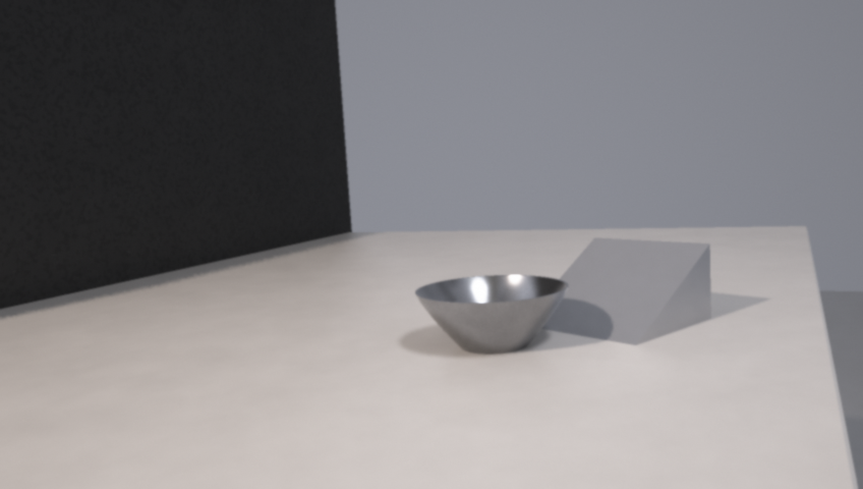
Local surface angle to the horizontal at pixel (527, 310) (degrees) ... 59°
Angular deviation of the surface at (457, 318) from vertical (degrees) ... 34°
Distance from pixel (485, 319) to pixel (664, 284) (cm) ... 15.1 centimetres
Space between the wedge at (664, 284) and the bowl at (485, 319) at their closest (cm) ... 2.5 centimetres
